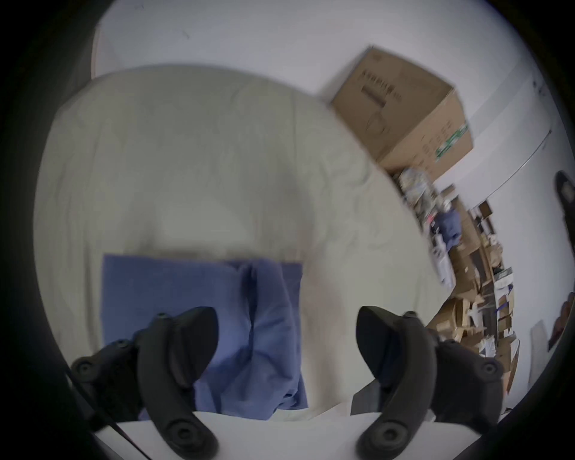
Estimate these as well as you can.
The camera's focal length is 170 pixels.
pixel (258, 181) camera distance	27.3 cm.
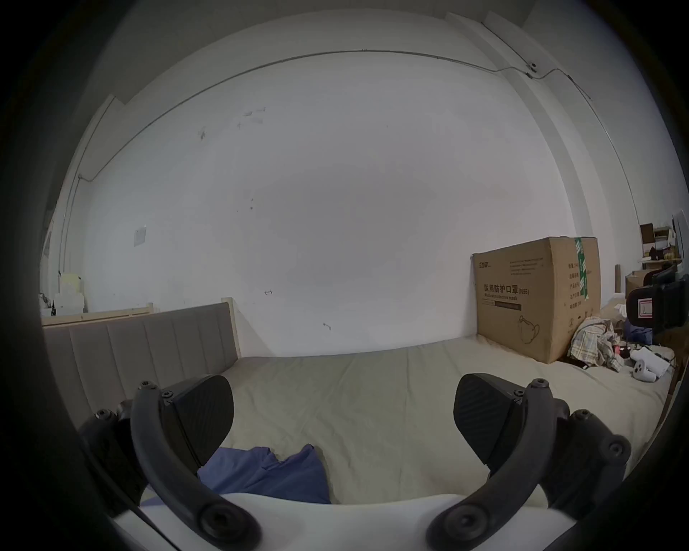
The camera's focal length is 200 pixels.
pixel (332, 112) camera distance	117.0 cm.
